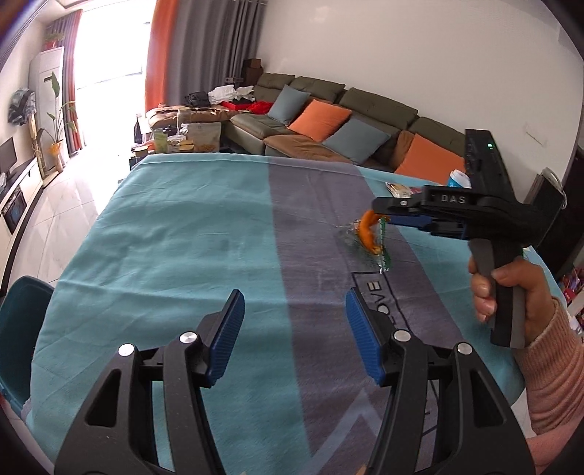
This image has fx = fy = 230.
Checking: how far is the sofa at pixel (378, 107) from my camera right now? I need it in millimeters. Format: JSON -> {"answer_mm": 1359}
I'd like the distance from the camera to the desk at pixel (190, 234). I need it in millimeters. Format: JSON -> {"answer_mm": 181}
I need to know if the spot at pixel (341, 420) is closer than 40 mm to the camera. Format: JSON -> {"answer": false}
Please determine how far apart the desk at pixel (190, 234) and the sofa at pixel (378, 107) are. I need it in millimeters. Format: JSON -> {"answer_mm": 1657}
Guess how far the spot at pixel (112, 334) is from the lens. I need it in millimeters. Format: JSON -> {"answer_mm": 101}
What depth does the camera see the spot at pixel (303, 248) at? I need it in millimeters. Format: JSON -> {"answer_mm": 196}
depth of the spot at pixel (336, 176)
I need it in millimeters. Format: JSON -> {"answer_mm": 312}
